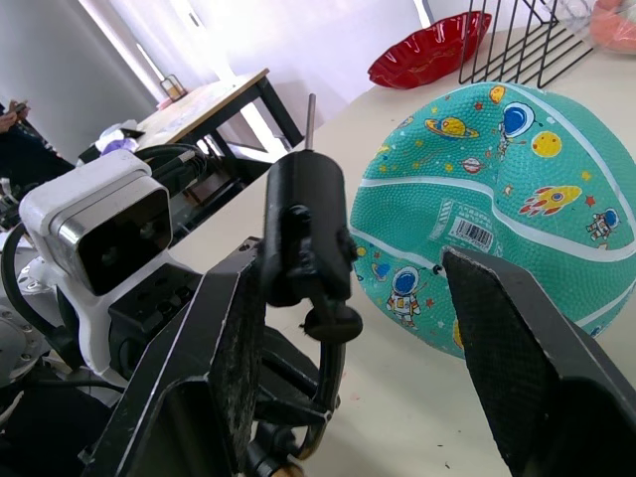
What is the depth value of point (467, 206) (meters)? Answer in JSON. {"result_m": 0.212}
What is the depth value of point (255, 314) (meters)? Answer in JSON. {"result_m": 0.085}
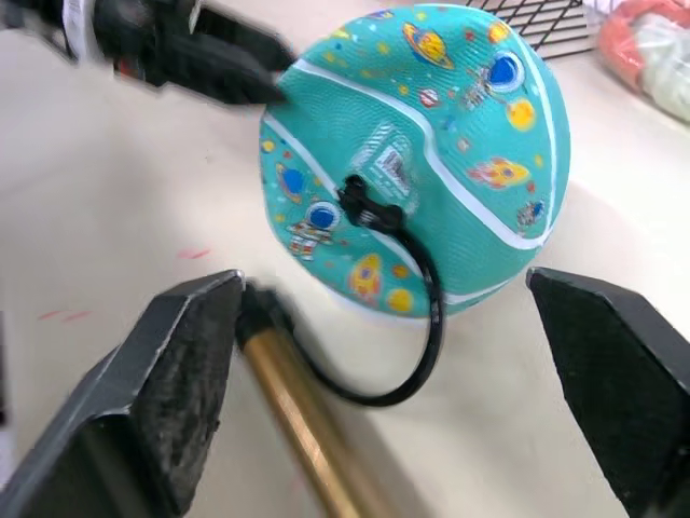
What is the depth value of point (331, 160) (meters)? Answer in JSON. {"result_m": 0.218}
What is the depth value of point (472, 135) (meters)? Answer in JSON. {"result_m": 0.173}
